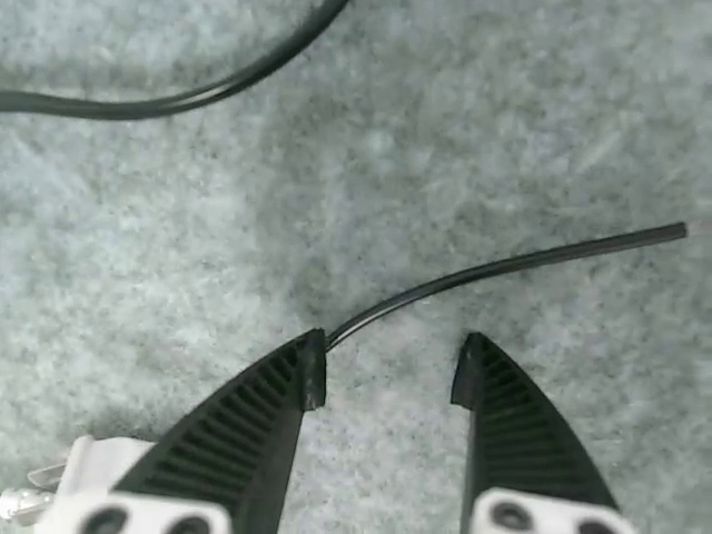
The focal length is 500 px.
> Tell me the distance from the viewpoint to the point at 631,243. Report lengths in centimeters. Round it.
approx. 11 centimeters
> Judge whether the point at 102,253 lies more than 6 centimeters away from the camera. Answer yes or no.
yes
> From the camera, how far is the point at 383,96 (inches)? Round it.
approx. 4 inches
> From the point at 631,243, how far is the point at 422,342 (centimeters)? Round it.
approx. 5 centimeters
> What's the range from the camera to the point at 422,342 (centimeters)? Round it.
approx. 13 centimeters
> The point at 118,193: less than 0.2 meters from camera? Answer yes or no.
yes
